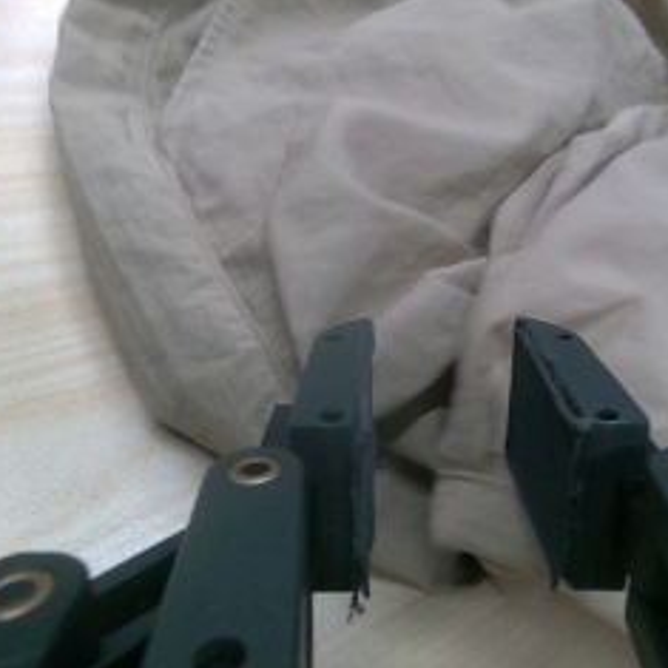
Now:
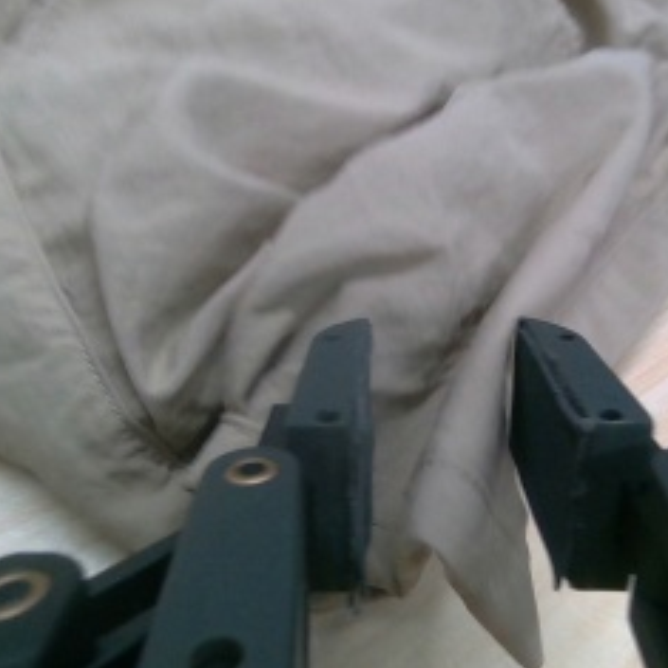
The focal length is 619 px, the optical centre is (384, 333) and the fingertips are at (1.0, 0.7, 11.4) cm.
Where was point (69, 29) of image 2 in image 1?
[218, 68]
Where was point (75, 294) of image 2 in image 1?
[254, 304]
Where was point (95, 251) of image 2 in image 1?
[274, 269]
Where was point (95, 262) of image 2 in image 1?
[274, 279]
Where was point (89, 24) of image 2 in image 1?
[233, 63]
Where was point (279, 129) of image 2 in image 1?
[412, 157]
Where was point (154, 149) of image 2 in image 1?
[321, 179]
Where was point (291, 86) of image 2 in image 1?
[417, 117]
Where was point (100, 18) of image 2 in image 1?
[242, 57]
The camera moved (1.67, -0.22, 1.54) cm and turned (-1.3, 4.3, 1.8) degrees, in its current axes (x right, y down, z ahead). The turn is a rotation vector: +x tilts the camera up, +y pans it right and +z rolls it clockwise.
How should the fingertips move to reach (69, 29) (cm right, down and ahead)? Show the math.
In image 1: (218, 68)
Lens distortion: small
Corrected for the turn = (218, 68) rotated by (1.3, -4.3, -1.8) degrees = (156, 51)
Disparity in x = 156 - 69 = 87 px
Pixels from centre = 156 - 384 = -228 px
Depth = (focal length * move right - pixels from centre * move ahead) / disparity = (619 * 1.67 - (-228) * 1.54) / 87 = (1033.73 - (-351.12)) / 87 = 1384.85 / 87 = 15.9 cm
Right of the camera = (x - centre x) * depth / focal length = (69 - 384) * 15.9 / 619 = -8.1 cm
Down from the camera = (y - centre y) * depth / focal length = (29 - 333) * 15.9 / 619 = -7.8 cm
Offset = (right, down, depth) - fingertips = (-8.1, -7.8, 15.9) - (1.0, 0.7, 11.4) = (-9.1, -8.5, 4.5) cm
Would the fingertips close on that exact spot? no
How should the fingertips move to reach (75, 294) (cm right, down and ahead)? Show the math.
In image 1: (254, 304)
Lens distortion: small
Corrected for the turn = (254, 304) rotated by (1.3, -4.3, -1.8) degrees = (203, 294)
Disparity in x = 203 - 75 = 128 px
Pixels from centre = 203 - 384 = -181 px
Depth = (focal length * move right - pixels from centre * move ahead) / disparity = (619 * 1.67 - (-181) * 1.54) / 128 = (1033.73 - (-278.74)) / 128 = 1312.47 / 128 = 10.3 cm
Right of the camera = (x - centre x) * depth / focal length = (75 - 384) * 10.3 / 619 = -5.1 cm
Down from the camera = (y - centre y) * depth / focal length = (294 - 333) * 10.3 / 619 = -0.6 cm
Offset = (right, down, depth) - fingertips = (-5.1, -0.6, 10.3) - (1.0, 0.7, 11.4) = (-6.1, -1.3, -1.1) cm
Would the fingertips close on that exact spot? no
